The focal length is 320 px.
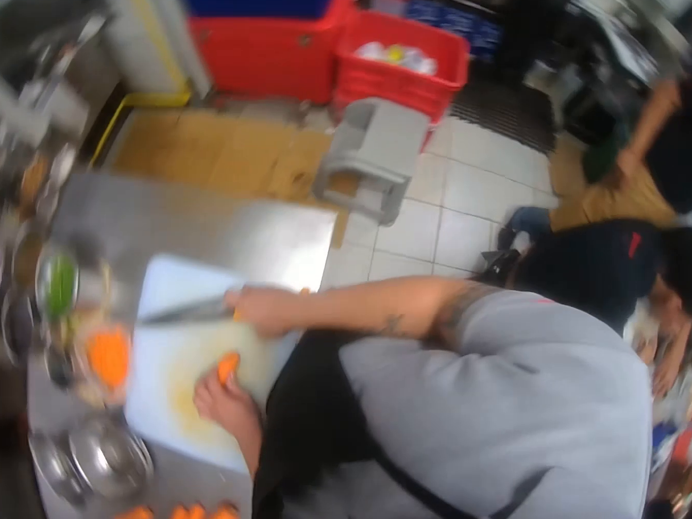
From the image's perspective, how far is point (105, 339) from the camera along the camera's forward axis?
1.701 ft

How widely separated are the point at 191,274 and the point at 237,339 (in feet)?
0.515

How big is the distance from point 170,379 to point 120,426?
7.44 inches

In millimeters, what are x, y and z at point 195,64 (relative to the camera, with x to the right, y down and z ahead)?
(-739, -943, 1199)

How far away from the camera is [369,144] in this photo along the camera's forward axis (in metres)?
1.164

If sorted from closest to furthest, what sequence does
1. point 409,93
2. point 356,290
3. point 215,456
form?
point 356,290 → point 215,456 → point 409,93

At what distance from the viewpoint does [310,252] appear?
629 mm

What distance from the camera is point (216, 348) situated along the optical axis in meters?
0.545

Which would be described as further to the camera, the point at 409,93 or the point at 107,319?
the point at 409,93

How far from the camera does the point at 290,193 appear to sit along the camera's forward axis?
1544mm

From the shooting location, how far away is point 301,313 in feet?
1.474

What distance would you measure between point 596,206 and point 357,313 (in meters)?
1.018

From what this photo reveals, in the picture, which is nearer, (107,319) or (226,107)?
(107,319)

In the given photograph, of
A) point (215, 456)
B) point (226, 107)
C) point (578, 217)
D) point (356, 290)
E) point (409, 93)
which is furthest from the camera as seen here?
point (226, 107)

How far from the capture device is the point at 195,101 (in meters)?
1.445

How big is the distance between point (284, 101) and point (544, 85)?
65.24 inches

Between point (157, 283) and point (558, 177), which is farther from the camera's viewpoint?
point (558, 177)

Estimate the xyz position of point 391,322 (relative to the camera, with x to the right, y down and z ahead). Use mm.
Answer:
(57, 80, 392)

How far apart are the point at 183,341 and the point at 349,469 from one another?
0.447 m

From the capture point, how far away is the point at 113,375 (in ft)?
1.632

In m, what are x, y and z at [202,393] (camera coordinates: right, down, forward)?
(-0.249, 0.231, 0.471)

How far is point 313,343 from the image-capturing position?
0.540 metres

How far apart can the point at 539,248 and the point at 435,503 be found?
42.57 inches
